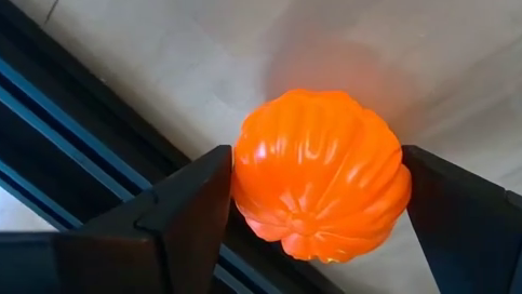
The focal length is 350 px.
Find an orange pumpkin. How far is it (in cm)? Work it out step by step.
Pixel: (321, 190)
Edge pixels: (242, 128), (395, 221)
Size in the image = sqrt((395 - 242)^2 + (221 - 128)^2) = 179 px
Real size ≈ 4.5 cm
Distance from the camera = focal length * real size / size in the image = 350 * 4.5 / 179 = 8.8 cm
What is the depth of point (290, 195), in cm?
8.5
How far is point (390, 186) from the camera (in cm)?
8.6
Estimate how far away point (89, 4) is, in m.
0.11
